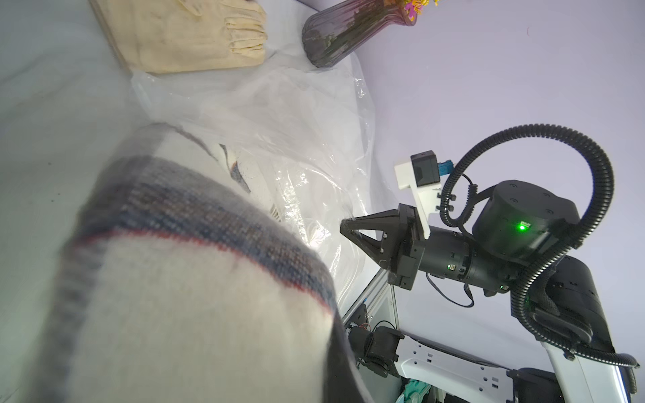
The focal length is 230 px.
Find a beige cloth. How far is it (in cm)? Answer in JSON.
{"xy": [164, 35], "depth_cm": 28.9}
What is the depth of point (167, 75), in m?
0.295
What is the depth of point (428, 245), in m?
0.274
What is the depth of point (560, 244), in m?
0.210
